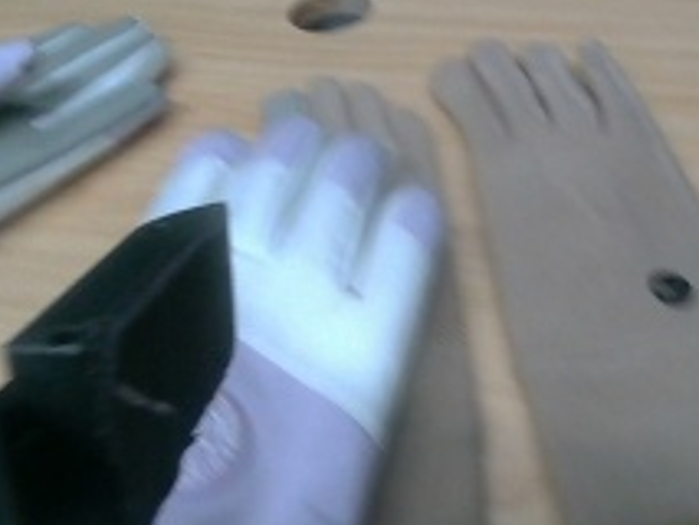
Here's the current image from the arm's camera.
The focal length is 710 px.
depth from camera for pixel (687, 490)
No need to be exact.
From the lens, pixel (687, 490) is about 19 cm away.
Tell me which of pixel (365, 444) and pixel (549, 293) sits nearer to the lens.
Comparing pixel (365, 444) and pixel (549, 293), the smaller distance from the camera belongs to pixel (365, 444).
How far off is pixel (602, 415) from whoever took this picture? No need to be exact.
The z-distance from the camera to pixel (602, 415) is 21 cm.
